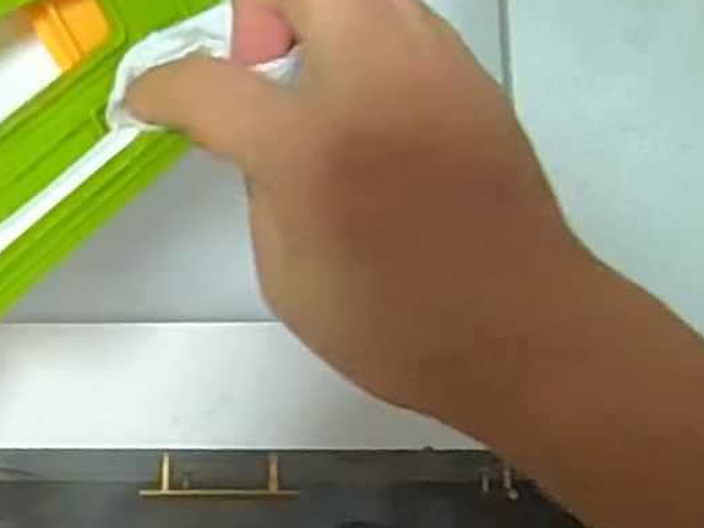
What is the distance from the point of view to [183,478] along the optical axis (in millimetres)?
954

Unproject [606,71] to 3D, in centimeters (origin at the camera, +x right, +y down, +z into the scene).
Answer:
(17.5, -13.2, 66.9)

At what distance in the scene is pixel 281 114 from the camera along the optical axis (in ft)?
0.667

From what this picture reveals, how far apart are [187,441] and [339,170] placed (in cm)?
38.4

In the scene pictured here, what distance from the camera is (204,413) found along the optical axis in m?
0.545

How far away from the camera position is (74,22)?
0.250m

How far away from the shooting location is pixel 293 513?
1346 millimetres

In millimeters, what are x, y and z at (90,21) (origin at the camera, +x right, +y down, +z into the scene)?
(-73, -66, 253)

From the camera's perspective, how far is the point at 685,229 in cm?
63.2

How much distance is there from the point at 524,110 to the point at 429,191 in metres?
0.478

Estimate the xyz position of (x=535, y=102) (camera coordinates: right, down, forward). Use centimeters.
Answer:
(12.5, -11.0, 65.7)

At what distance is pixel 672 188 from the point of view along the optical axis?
2.114 ft

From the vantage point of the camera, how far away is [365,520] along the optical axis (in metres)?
1.312

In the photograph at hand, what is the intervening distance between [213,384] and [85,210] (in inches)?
12.82

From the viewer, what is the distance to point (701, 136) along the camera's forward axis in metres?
0.660
